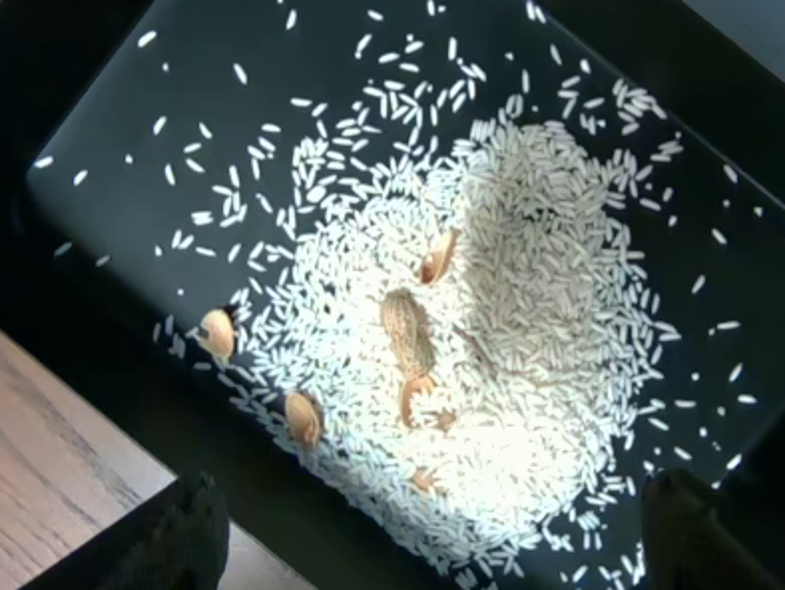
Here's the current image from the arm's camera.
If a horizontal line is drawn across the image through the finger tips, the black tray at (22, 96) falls above it.
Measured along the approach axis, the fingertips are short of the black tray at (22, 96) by 13cm.
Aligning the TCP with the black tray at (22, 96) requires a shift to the left.
